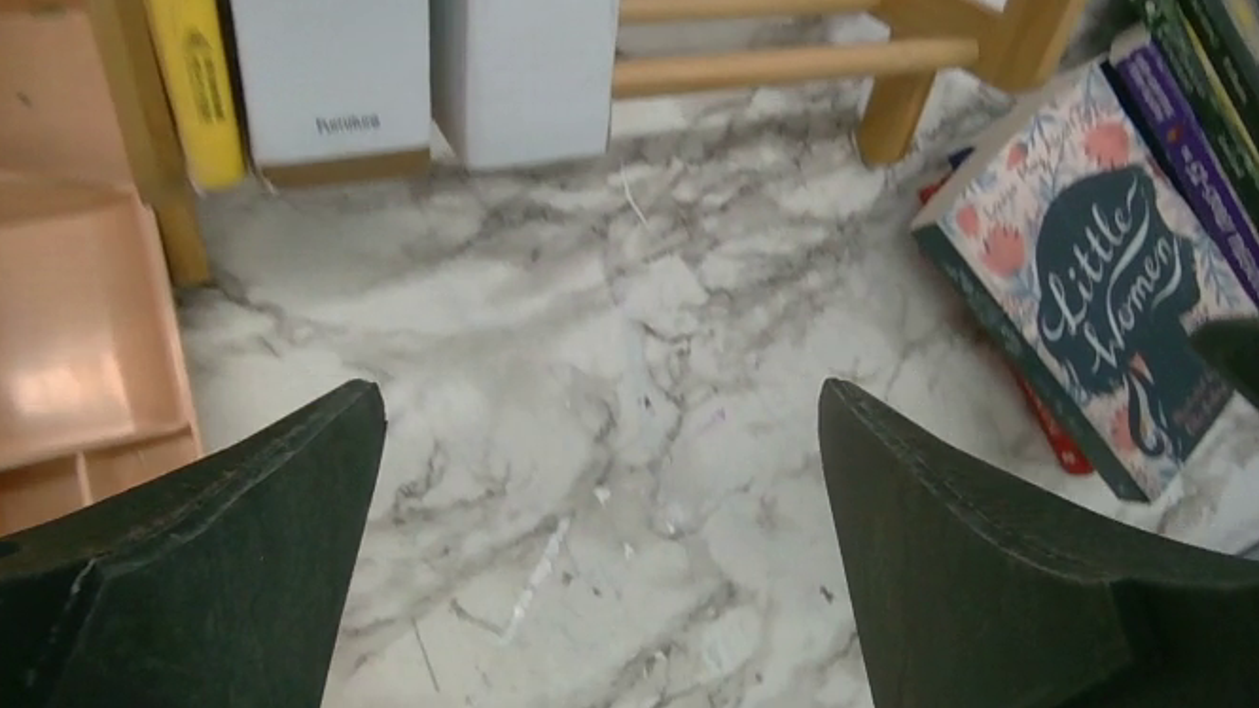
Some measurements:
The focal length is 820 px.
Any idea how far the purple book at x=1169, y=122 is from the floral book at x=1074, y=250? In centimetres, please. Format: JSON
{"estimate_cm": 12.2}

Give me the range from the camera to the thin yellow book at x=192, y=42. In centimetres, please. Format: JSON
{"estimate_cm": 17.6}

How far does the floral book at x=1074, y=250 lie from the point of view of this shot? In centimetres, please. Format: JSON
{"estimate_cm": 42.2}

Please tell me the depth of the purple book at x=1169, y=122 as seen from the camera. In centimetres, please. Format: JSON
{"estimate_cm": 47.0}

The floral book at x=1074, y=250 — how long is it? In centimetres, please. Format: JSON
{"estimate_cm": 20.4}

